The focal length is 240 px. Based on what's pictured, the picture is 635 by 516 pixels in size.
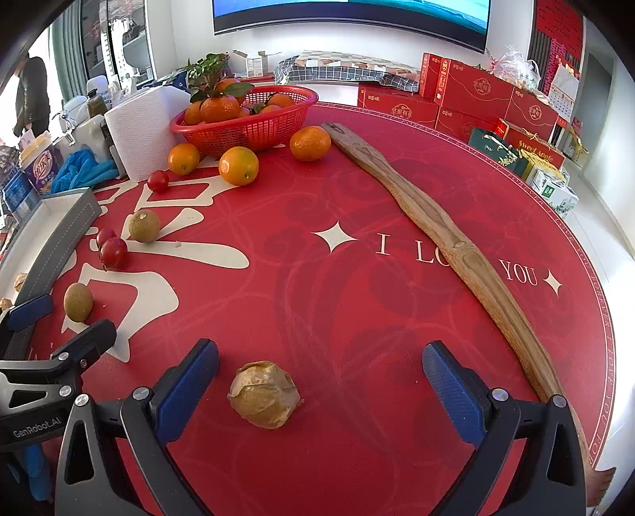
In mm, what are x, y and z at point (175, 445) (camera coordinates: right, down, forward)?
(-70, 84, 81)

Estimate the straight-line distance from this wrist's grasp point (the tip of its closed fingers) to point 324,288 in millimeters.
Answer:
28

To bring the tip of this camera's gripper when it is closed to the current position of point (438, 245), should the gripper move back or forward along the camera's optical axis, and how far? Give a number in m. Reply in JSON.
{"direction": "forward", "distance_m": 0.022}

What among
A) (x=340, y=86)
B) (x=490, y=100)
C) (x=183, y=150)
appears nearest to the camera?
(x=183, y=150)

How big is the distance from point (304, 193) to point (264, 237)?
55mm

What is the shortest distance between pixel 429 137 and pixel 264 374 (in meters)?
0.339

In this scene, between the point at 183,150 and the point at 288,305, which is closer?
the point at 288,305

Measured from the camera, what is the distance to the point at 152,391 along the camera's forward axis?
6.3 centimetres

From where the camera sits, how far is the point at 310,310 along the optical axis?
12.7 cm

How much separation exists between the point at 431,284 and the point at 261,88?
1.079ft

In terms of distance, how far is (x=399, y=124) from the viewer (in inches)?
11.72

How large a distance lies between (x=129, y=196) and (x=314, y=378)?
0.262 m

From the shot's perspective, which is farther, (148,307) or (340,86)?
(340,86)

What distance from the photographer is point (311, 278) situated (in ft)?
0.457

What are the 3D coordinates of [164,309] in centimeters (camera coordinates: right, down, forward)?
(-9.4, 2.3, 12.5)

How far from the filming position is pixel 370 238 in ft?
0.517

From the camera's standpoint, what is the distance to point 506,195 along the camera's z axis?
0.206 m

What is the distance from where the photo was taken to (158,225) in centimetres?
15.2

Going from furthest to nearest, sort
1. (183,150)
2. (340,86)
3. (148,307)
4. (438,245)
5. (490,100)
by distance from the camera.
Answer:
(340,86) > (490,100) > (183,150) > (438,245) > (148,307)

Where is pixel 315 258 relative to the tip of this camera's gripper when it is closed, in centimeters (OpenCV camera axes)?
(-0.4, -4.4, 1.9)

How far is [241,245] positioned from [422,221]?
12.5cm

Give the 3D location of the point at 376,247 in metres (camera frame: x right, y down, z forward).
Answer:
(0.036, -0.015, 0.153)

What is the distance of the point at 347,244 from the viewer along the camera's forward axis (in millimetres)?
154

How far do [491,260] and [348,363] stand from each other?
5.11 inches

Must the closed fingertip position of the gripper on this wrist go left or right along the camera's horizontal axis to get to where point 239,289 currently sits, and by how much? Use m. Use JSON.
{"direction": "left", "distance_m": 0.047}

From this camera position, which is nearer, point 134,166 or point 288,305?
point 288,305

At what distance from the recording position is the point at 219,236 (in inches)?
6.26
